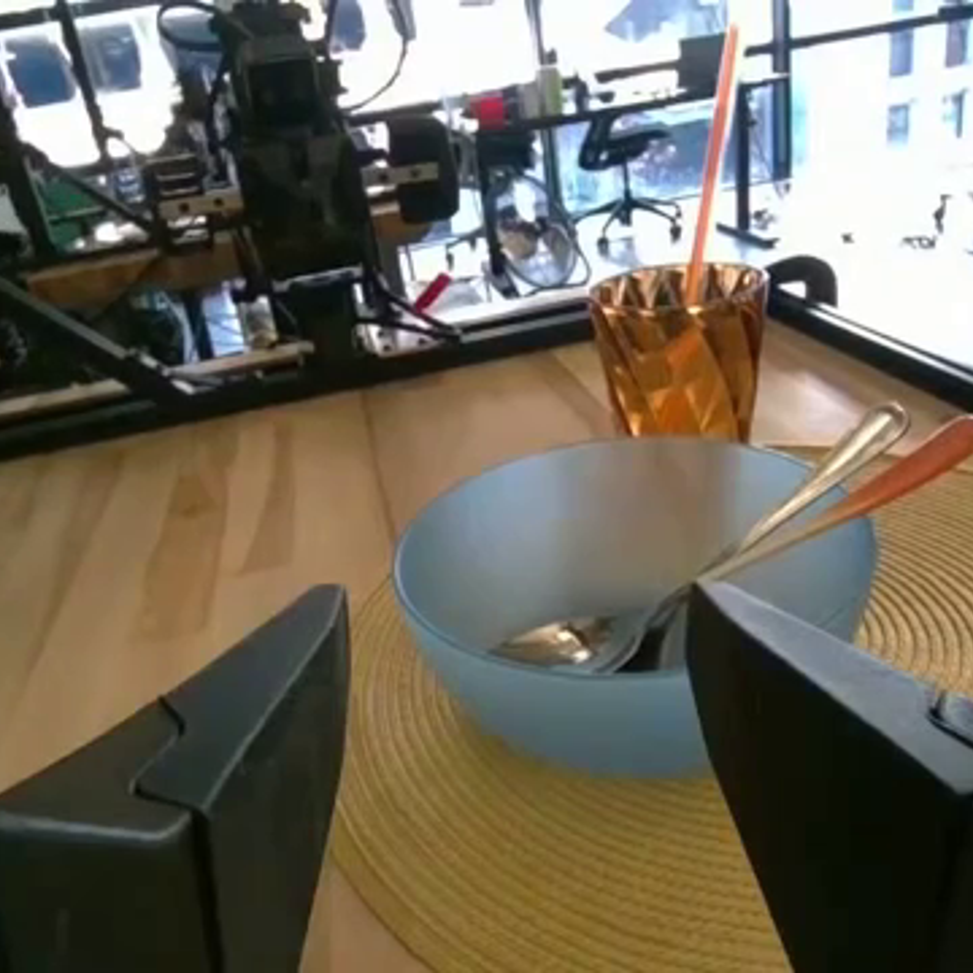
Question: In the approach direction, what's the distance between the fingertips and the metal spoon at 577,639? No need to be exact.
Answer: 0.22 m.

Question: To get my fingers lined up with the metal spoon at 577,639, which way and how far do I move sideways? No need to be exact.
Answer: 0.04 m to the right.

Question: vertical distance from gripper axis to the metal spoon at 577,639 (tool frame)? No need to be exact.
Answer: 0.13 m down.

